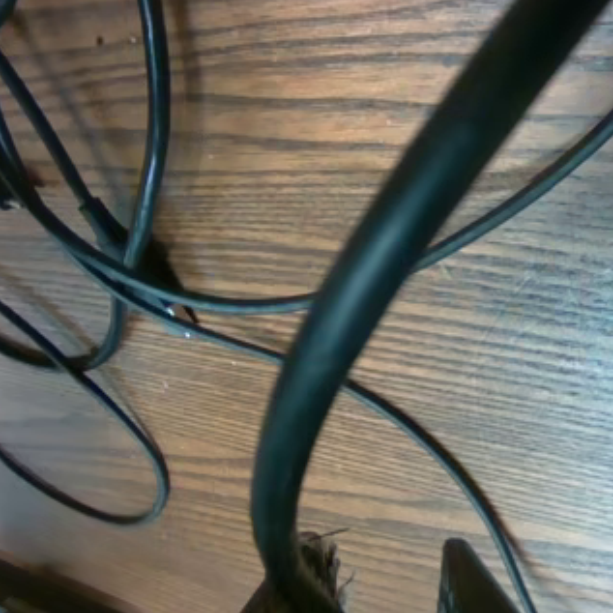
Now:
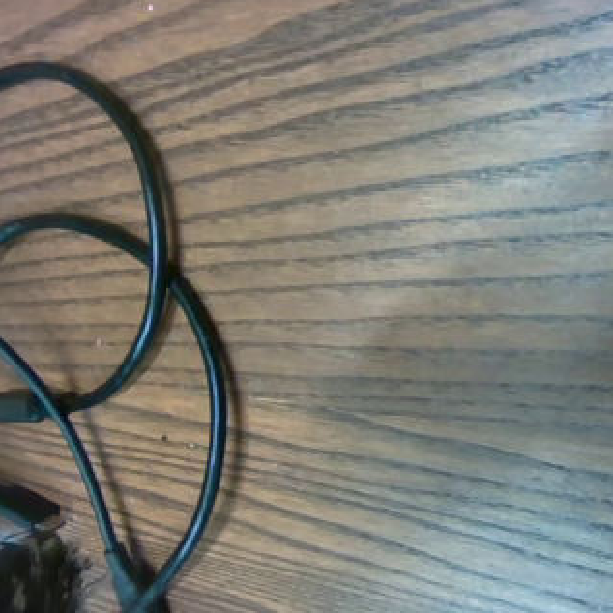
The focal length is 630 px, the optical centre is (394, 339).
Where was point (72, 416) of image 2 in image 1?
out of view
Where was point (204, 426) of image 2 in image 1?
out of view
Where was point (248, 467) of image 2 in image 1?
[206, 45]
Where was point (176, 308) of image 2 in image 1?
out of view
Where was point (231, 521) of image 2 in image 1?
[206, 135]
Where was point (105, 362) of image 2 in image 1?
out of view
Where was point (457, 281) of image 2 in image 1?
out of view
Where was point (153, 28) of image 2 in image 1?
out of view
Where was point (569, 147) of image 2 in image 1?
out of view
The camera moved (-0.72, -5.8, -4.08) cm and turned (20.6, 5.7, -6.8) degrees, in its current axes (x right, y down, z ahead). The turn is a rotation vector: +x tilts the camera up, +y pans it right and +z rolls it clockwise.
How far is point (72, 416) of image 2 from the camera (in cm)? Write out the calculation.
In image 1: out of view, so can't triangulate
Depth by eye ≈ 21.9 cm
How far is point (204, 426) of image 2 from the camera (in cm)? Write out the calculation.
In image 1: out of view, so can't triangulate
Depth by eye ≈ 19.6 cm
